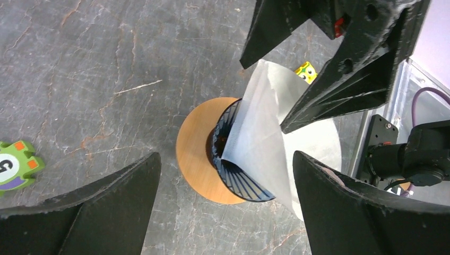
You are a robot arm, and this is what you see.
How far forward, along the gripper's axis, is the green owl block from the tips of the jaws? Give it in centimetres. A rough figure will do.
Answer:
5 centimetres
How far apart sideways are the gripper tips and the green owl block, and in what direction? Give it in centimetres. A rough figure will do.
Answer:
left 23 centimetres
